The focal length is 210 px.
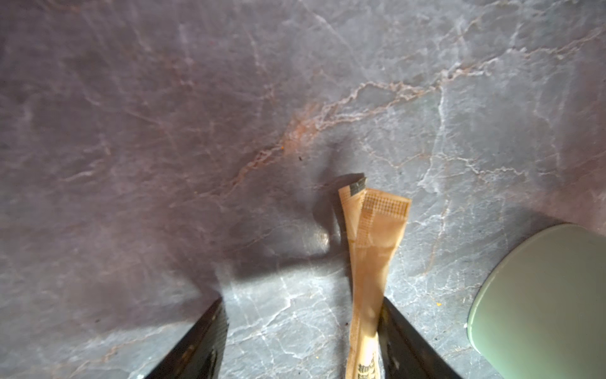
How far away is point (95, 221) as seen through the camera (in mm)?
73

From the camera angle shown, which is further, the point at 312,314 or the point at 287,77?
the point at 312,314

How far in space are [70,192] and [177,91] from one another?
0.05 metres

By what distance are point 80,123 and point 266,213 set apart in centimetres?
6.4

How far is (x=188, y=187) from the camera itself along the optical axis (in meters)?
0.08

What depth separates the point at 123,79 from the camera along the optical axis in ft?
0.21

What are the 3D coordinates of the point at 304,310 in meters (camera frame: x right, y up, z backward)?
(0.002, -0.058, -0.107)

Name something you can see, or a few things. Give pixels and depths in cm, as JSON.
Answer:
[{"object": "grey veined tabletop", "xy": [164, 131], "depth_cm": 7.0}, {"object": "cup", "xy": [540, 302], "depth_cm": 11.1}]

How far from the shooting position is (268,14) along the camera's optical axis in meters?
0.07

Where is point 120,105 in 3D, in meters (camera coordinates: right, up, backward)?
(-0.055, 0.024, -0.065)

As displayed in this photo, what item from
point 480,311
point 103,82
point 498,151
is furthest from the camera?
point 480,311

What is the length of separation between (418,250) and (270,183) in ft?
0.28

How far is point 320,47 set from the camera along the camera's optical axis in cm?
7.2

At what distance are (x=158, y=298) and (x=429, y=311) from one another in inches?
5.77

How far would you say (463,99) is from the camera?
0.09m

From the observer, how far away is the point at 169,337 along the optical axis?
9.5 centimetres

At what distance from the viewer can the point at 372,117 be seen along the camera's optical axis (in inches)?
3.31

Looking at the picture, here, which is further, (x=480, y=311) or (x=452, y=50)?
(x=480, y=311)
